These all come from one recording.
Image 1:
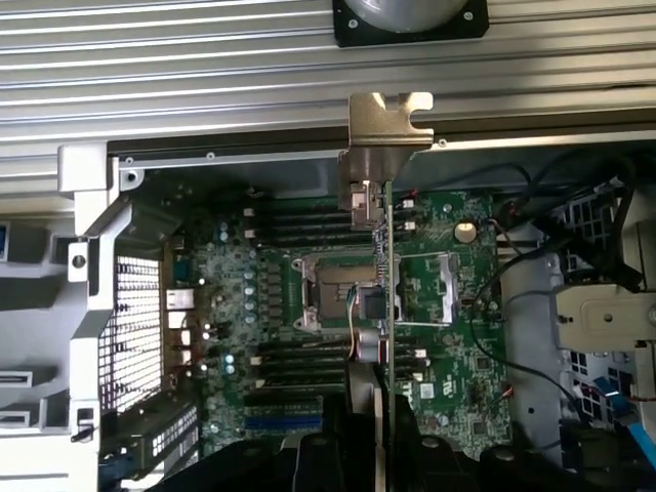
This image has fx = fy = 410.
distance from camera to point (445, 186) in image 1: 366 millimetres
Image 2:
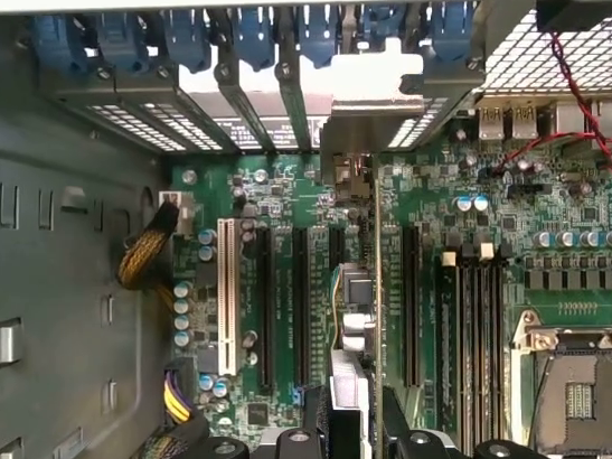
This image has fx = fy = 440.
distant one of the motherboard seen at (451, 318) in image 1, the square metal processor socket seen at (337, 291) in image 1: the square metal processor socket
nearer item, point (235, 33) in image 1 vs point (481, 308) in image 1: point (481, 308) in image 1
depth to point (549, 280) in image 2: 240 millimetres
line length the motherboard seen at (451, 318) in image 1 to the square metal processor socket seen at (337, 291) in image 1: 107 millimetres
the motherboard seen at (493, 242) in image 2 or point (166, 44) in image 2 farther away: the motherboard seen at (493, 242) in image 2
